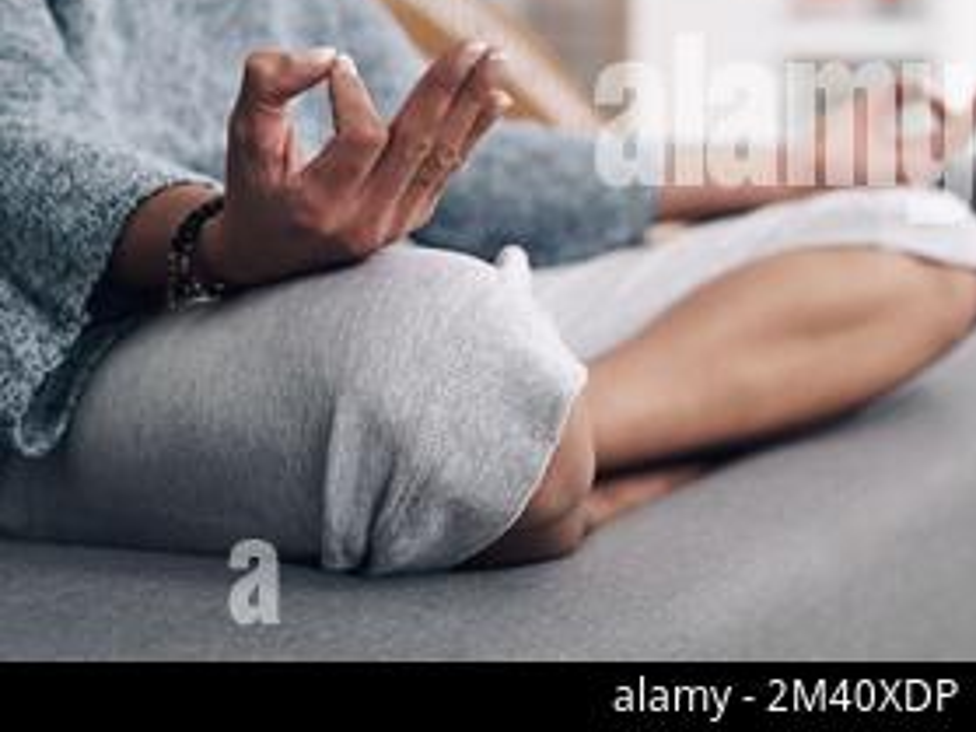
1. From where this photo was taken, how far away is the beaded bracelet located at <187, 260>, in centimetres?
About 156 centimetres
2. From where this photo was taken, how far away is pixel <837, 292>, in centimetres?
About 194 centimetres
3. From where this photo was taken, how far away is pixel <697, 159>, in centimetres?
About 221 centimetres
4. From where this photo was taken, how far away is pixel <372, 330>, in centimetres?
About 151 centimetres
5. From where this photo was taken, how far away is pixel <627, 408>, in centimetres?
About 180 centimetres
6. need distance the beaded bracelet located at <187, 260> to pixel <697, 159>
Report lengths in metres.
About 0.70 metres
